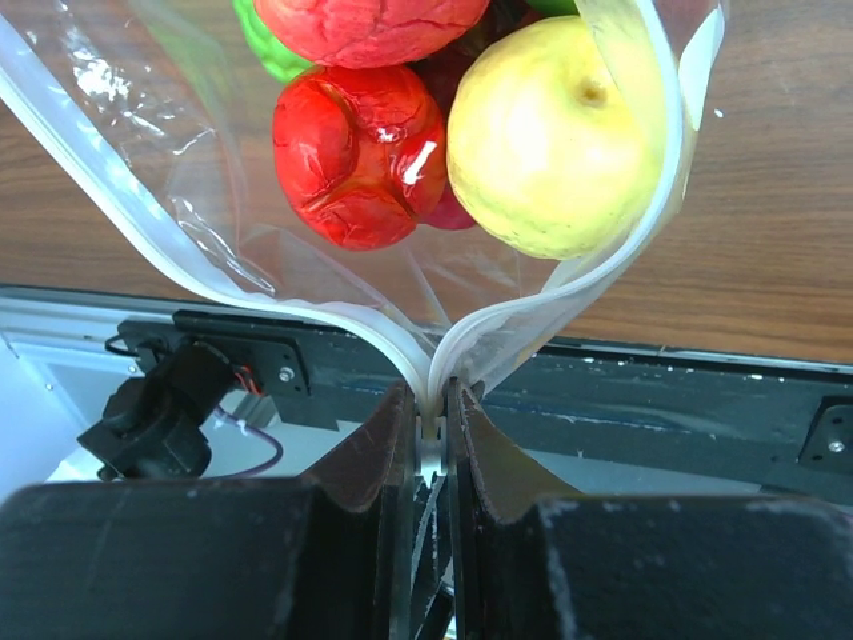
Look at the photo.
Taking depth into account, the food at [555, 167] and the wrinkled red fruit at [360, 150] are 3in apart.
